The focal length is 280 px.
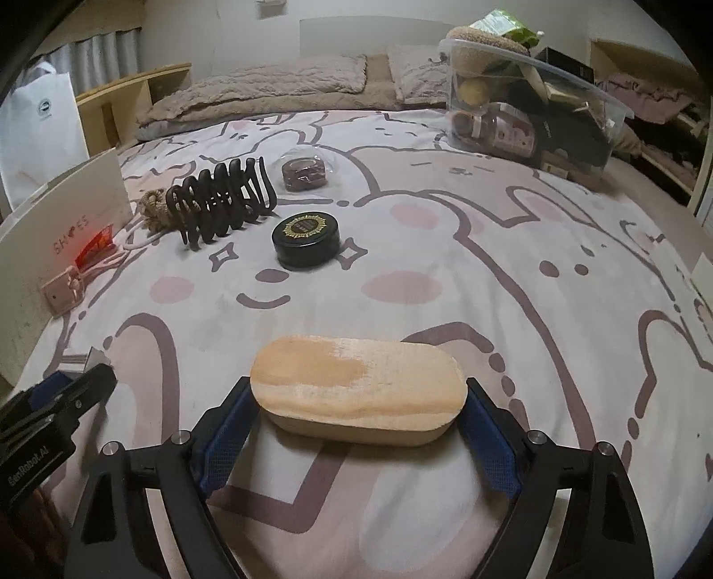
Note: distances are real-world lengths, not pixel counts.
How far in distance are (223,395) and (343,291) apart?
9.1cm

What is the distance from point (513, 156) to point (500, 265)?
1.138 feet

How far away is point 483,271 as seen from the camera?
0.178m

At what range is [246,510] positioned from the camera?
8.1 cm

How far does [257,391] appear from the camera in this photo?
3.86 inches

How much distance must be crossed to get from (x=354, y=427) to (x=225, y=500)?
66 millimetres

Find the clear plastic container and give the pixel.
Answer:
(535, 112)

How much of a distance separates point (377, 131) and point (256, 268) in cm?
41.5

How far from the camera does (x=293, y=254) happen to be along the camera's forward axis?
179mm

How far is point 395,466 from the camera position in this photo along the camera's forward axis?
0.097 meters

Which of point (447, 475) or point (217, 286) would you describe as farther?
point (217, 286)

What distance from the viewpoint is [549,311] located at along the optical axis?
0.151 m

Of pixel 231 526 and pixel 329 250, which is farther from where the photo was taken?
pixel 329 250

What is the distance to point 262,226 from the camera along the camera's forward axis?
0.737 feet

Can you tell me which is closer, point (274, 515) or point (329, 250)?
point (274, 515)

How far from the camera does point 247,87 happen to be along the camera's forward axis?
0.604 meters

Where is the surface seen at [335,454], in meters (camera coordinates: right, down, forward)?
(-0.010, 0.061, 0.101)

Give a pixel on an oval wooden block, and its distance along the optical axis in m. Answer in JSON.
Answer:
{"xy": [357, 385], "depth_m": 0.099}

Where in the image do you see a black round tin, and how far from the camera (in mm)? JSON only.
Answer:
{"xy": [308, 238], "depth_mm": 179}

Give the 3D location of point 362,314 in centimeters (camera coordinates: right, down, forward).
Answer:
(0.2, 0.5, 15.4)
